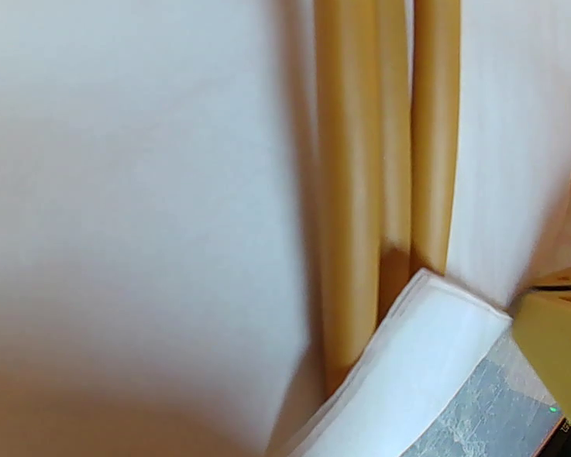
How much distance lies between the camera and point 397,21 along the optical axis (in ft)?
0.215

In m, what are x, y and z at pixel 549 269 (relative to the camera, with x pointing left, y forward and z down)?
(-0.095, 0.170, 0.014)

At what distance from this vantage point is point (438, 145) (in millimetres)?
77

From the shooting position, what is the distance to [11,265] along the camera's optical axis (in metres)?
0.045

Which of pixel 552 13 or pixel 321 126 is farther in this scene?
pixel 552 13

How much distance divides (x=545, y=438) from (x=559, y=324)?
0.213 meters

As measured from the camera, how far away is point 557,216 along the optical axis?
0.524ft

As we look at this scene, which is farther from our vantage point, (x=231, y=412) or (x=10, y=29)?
(x=231, y=412)

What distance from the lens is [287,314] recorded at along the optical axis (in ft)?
0.241

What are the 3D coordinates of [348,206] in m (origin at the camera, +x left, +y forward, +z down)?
(-0.008, 0.067, -0.003)

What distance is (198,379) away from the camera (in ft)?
0.213

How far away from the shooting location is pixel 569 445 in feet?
1.084

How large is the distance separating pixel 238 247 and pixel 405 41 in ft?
0.120

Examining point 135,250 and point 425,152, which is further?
point 425,152

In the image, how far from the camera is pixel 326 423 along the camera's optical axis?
8.4cm

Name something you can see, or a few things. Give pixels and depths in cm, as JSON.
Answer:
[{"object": "utensils", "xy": [342, 69], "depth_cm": 6.0}]

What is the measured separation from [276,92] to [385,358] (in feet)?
0.161

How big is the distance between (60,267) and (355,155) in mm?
37
